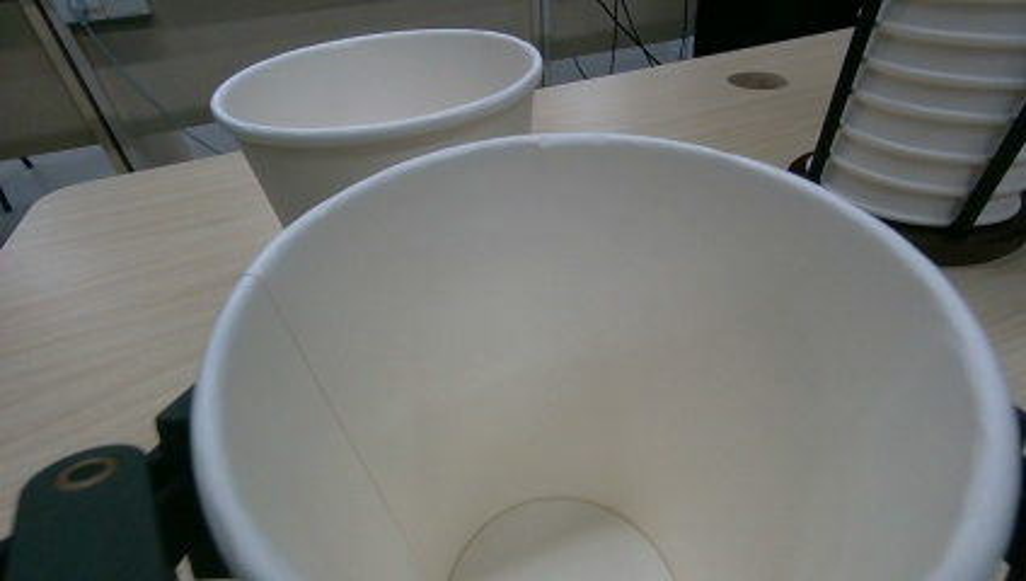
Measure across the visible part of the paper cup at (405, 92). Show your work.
Real size ~ 8.1 cm
Opposite edges: (244, 154), (529, 46)
Size in the image = sqrt((529 - 244)**2 + (154 - 46)**2) = 305 px
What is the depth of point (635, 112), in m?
0.409
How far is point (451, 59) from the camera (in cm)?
17.1
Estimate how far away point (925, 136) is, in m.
0.215
